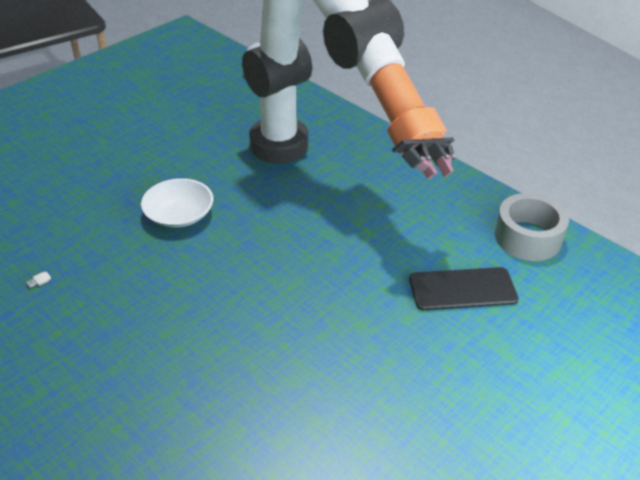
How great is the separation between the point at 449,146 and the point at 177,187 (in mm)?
450

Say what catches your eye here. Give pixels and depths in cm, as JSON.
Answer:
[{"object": "bowl", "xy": [177, 202], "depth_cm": 122.7}]

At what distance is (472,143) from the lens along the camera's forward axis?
2.900 metres

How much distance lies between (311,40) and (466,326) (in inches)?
104.23

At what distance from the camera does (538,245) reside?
3.689 ft

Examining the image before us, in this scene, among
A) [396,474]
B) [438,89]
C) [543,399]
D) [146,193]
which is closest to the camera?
[396,474]

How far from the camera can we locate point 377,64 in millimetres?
1038

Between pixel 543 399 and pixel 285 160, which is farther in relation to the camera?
pixel 285 160

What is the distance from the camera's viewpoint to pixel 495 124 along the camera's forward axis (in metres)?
2.996

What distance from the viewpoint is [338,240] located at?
1.173 meters

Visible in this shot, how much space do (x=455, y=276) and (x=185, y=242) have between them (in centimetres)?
41.0

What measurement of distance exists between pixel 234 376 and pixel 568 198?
1.976 metres

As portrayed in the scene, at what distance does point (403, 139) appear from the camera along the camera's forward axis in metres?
1.014

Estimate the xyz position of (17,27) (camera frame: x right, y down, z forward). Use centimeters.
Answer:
(-101.9, -71.6, 256.2)

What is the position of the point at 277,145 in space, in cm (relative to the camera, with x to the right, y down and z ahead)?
(-7.2, -16.1, 129.4)

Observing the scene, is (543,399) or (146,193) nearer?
(543,399)

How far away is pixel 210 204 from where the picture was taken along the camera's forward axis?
46.72 inches

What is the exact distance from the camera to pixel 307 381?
976mm
